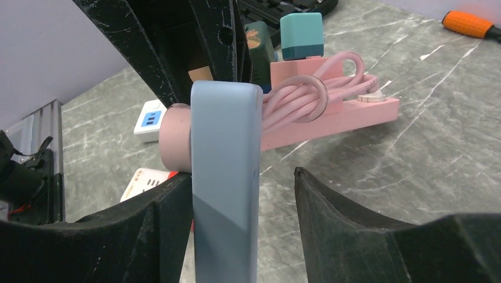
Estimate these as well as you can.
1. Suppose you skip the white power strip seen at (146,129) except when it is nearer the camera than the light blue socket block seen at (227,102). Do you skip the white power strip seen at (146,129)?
yes
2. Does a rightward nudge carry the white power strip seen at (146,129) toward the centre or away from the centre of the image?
toward the centre
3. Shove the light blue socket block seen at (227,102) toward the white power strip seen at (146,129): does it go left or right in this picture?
left
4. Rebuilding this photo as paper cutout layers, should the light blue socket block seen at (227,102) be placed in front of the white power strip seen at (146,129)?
yes
